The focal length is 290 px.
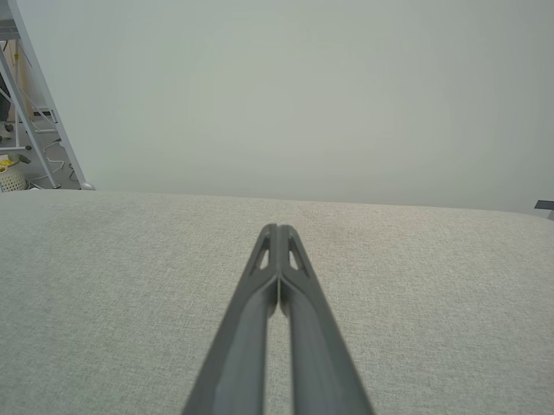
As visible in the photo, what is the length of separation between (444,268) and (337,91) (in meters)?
0.352

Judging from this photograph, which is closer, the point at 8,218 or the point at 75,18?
the point at 8,218

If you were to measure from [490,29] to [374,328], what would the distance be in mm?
475

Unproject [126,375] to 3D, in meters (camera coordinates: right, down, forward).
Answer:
(-0.112, 0.126, 0.205)

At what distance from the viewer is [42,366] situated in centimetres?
21.1

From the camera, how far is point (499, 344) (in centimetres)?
22.5

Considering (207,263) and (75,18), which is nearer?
(207,263)

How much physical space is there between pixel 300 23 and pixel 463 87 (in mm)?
287

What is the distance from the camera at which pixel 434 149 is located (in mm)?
528

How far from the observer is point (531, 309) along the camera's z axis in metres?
0.254

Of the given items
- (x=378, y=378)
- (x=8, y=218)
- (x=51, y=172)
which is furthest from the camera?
(x=51, y=172)

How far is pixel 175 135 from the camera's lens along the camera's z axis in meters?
0.630

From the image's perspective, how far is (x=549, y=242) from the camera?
33.8cm

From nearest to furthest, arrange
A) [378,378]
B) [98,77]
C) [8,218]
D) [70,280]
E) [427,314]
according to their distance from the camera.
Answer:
[378,378], [427,314], [70,280], [8,218], [98,77]

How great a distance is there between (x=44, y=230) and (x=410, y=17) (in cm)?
61.5

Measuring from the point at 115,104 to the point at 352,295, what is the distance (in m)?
0.647

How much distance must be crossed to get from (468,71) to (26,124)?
1.547m

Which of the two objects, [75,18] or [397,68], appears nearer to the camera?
[397,68]

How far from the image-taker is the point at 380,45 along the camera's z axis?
1.510 feet

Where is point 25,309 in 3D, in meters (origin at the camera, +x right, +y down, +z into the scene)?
(-0.240, 0.097, 0.256)

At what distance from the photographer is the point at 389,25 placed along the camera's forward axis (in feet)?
1.456

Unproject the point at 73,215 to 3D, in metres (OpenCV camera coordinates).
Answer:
(-0.298, 0.013, 0.402)

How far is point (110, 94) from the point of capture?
61.4 cm
